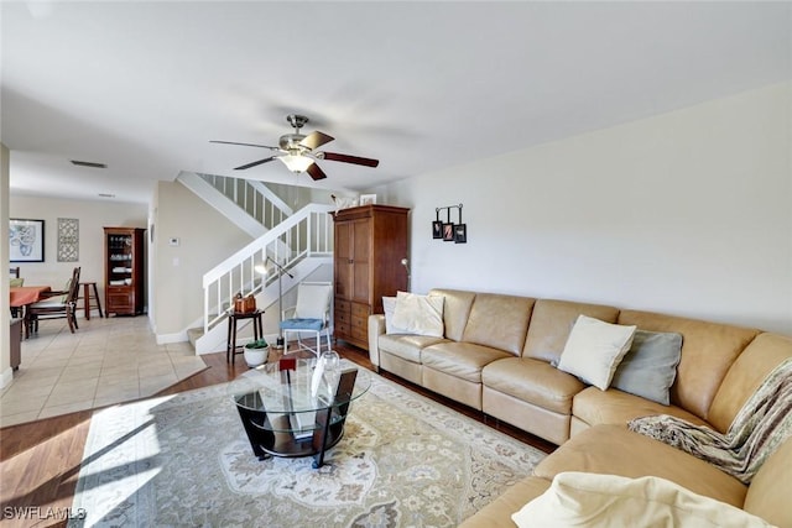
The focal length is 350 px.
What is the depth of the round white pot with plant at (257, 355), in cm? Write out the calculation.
Endpoints: (256, 340), (256, 367)
True size ≈ 31.2 cm
Size in pixels = 367 - 340 = 27 px
Distance = focal length · true size / size in pixels = 350 · 31.2 / 27 = 404.4 cm
